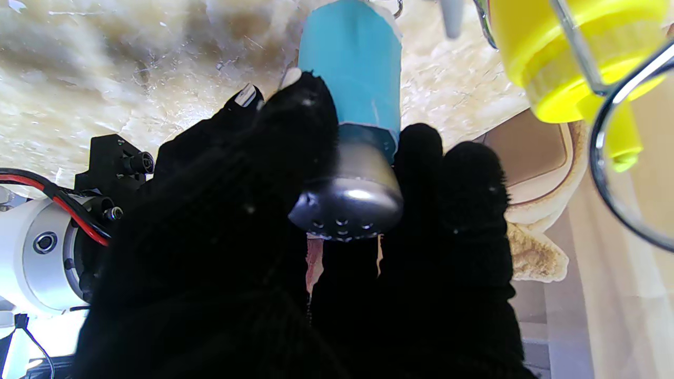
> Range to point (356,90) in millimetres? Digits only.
115
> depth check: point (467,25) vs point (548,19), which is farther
point (467,25)
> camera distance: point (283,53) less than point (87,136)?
yes
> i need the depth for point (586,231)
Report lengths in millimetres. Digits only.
269
